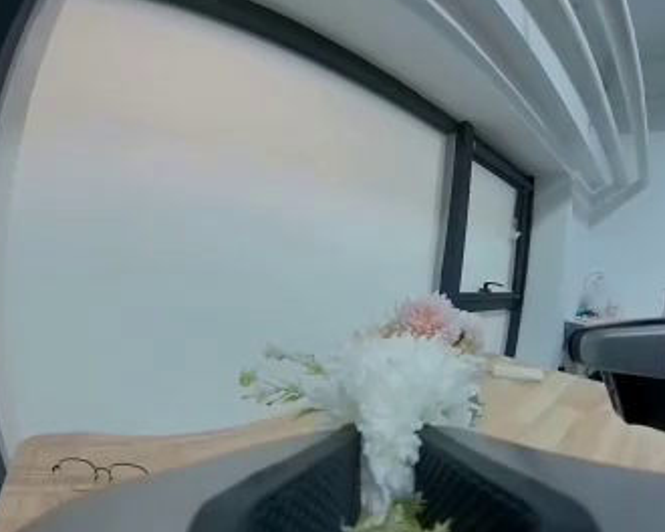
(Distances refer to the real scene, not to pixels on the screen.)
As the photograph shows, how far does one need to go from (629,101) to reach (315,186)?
1591mm

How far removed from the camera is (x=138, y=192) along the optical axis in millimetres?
727

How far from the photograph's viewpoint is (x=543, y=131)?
1291 mm

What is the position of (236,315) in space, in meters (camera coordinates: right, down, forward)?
(-0.289, 0.146, 0.904)

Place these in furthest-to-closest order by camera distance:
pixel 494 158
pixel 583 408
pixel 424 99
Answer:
pixel 494 158
pixel 424 99
pixel 583 408

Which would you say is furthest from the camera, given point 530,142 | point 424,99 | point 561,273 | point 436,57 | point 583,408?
point 561,273

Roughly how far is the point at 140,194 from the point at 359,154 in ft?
2.417

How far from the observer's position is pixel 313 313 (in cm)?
105.1

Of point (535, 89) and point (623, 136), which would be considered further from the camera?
point (623, 136)

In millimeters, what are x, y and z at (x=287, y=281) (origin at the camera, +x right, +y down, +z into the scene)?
(-147, 49, 988)

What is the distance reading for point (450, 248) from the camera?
4.450 feet

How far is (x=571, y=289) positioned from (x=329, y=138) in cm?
207.9

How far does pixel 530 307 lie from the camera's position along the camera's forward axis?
71.72 inches

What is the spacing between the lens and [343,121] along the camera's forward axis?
1.045 meters

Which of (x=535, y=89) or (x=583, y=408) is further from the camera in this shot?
(x=535, y=89)

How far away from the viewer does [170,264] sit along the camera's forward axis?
2.592 ft

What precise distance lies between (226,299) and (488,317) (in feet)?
5.009

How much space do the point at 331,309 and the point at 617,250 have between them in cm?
257.4

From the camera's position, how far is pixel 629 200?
185.2 centimetres

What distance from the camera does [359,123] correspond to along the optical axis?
1.082m

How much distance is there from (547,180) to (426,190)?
1.133 meters

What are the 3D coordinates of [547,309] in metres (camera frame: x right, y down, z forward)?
(1.449, 0.294, 1.741)

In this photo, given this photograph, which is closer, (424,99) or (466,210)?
(424,99)
